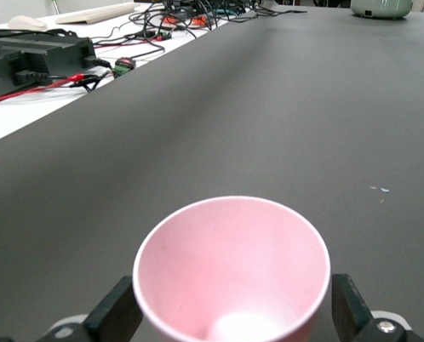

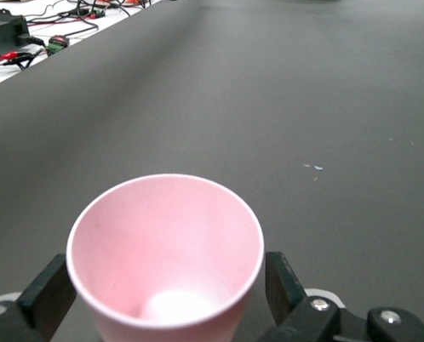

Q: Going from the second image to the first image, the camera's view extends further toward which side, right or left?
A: Left.
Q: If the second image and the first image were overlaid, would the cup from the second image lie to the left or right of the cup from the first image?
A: Left.
